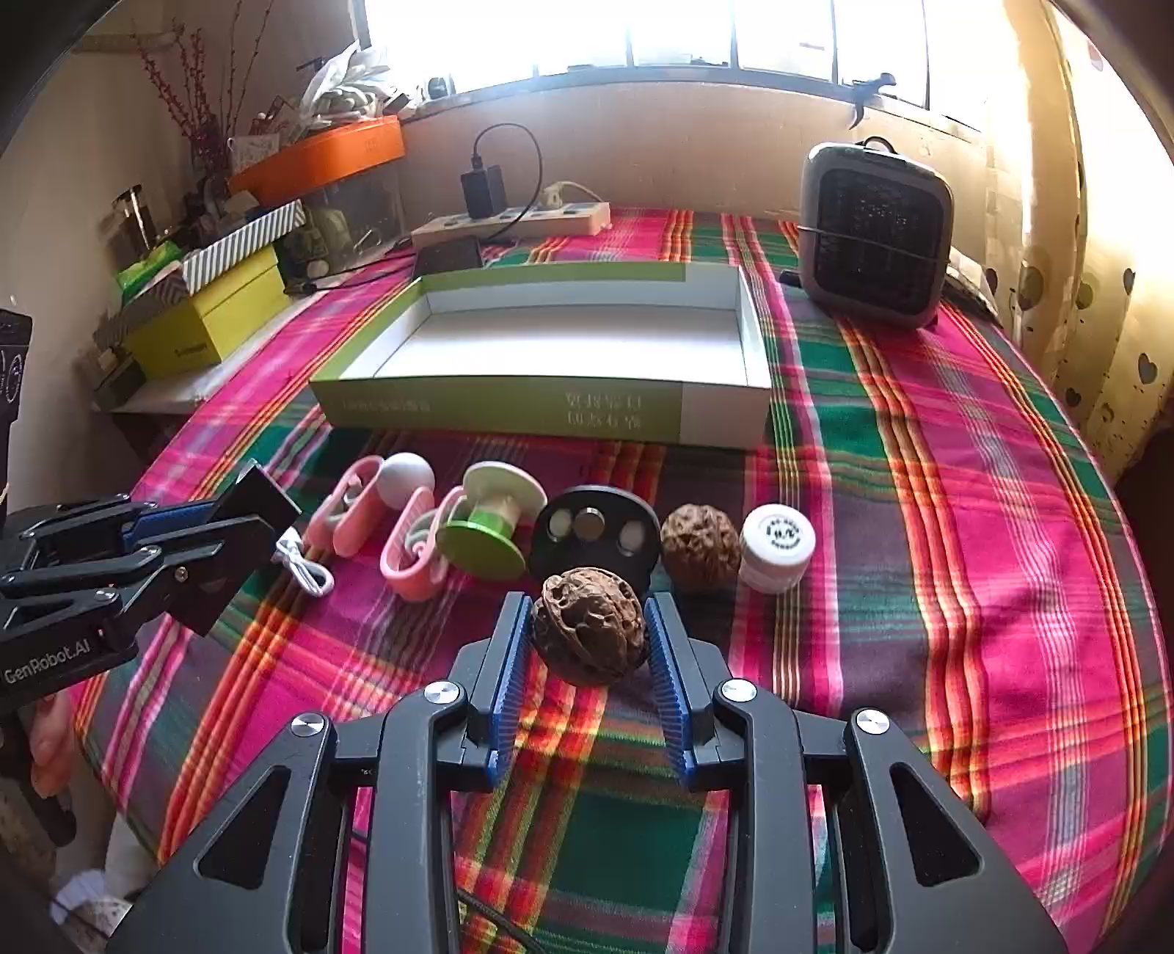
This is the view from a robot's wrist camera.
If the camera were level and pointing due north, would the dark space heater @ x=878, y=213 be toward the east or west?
east

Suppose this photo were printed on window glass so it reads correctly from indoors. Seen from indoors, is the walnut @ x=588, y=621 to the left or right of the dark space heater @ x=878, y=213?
left

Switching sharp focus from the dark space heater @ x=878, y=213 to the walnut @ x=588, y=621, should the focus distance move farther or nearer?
nearer

